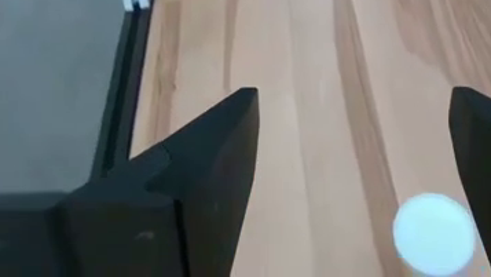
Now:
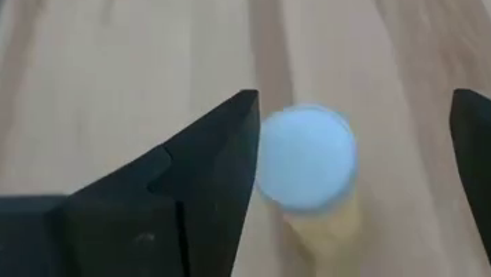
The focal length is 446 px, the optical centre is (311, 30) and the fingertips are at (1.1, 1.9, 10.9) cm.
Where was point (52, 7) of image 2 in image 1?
[182, 87]
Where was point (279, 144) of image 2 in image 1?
[412, 226]
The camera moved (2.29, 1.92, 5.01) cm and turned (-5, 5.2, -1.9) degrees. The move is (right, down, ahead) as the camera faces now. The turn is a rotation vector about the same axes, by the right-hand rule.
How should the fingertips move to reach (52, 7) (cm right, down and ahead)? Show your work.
In image 1: (182, 87)
Lens distortion: small
Without the rotation = (182, 87) rotated by (5, -5.2, 1.9) degrees = (137, 44)
Parallax in x = 137 - 52 = 85 px
Pixels from centre = 137 - 311 = -174 px
Depth = (focal length * move right - pixels from centre * move ahead) / parallax = (446 * 2.29 - (-174) * 5.01) / 85 = (1021.34 - (-871.74)) / 85 = 1893.08 / 85 = 22.3 cm
Right of the camera = (x - centre x) * depth / focal length = (52 - 311) * 22.3 / 446 = -12.9 cm
Down from the camera = (y - centre y) * depth / focal length = (7 - 30) * 22.3 / 446 = -1.1 cm
From the fingertips = (right, down, depth) - fingertips = (-12.9, -1.1, 22.3) - (1.1, 1.9, 10.9) = (-14.0, -3.0, 11.4) cm
Between the fingers? no
